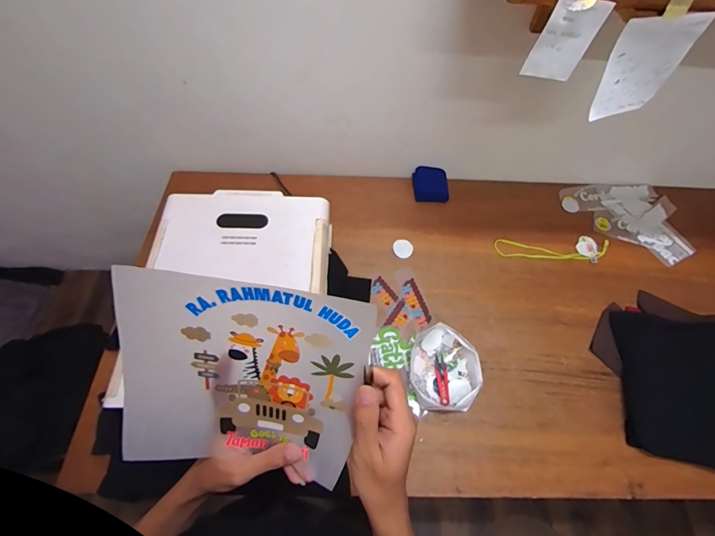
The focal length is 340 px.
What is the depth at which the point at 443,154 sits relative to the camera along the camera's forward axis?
111.6cm

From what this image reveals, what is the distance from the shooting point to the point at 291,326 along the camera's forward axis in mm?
278

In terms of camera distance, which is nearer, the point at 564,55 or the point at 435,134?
the point at 564,55

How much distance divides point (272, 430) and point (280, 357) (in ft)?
0.310

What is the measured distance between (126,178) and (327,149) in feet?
3.291

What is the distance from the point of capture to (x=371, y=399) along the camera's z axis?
28.2 cm

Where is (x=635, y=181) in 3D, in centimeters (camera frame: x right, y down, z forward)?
(94.8, -29.6, 117.1)

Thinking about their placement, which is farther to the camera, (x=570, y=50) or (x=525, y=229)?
(x=525, y=229)

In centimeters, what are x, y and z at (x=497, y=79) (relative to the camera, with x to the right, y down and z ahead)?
(38.5, -51.6, 94.2)

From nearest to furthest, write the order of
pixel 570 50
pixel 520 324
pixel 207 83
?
1. pixel 570 50
2. pixel 520 324
3. pixel 207 83

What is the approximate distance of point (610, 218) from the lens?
1116mm

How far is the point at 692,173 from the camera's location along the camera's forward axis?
114.2cm

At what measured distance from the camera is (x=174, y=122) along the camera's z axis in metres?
1.440

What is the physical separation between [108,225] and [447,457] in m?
1.737

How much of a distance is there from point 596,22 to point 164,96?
1.436 meters

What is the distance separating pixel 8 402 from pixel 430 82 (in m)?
1.420

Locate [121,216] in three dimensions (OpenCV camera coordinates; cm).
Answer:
(-111.5, -24.4, 162.5)

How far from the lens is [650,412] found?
2.600ft

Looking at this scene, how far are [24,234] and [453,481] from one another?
1.922 meters

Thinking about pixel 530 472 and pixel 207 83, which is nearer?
pixel 530 472

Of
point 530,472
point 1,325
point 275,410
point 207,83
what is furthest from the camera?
point 1,325

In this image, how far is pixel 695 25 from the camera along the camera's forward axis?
0.482m

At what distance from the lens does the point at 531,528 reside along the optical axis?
54.57 inches
